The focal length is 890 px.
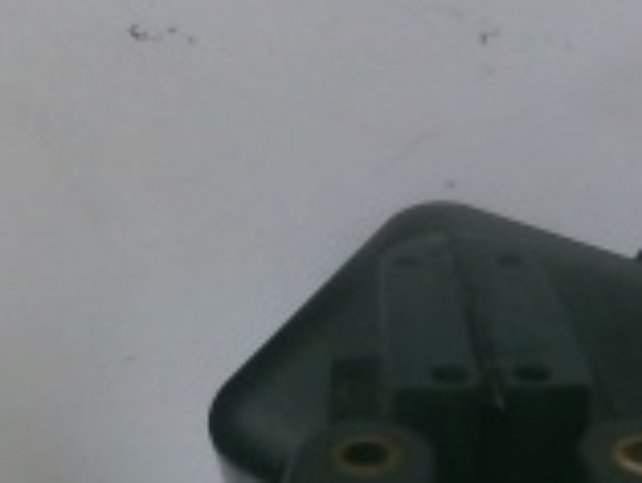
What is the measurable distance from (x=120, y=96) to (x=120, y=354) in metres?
0.12

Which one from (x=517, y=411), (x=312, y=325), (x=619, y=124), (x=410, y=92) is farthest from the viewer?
(x=410, y=92)

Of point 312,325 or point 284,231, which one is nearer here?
point 312,325

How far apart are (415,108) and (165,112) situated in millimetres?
80

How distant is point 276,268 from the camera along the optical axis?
0.23 m

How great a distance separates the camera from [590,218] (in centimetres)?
22.6

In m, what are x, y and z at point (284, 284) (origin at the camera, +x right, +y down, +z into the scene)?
(-0.009, 0.011, 0.220)

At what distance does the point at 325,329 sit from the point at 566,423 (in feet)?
0.15

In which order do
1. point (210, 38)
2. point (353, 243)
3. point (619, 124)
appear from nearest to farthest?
1. point (353, 243)
2. point (619, 124)
3. point (210, 38)

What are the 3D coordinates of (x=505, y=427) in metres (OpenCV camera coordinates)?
(0.016, 0.016, 0.076)

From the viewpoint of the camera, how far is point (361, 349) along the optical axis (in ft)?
0.35

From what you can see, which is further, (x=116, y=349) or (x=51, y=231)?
(x=51, y=231)

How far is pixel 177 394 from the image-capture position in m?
0.20

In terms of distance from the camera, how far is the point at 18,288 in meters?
0.23

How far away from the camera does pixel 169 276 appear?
0.743 ft

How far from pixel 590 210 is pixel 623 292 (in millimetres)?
120

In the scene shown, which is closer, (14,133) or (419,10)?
(14,133)

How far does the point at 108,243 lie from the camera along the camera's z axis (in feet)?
0.79

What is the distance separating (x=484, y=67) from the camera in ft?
0.96

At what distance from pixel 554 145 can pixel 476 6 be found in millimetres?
96

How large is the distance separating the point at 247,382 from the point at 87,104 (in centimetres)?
19.8

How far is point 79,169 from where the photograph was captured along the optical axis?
10.57 inches

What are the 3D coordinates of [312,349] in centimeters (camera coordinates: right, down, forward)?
(-0.1, 1.4, 11.6)
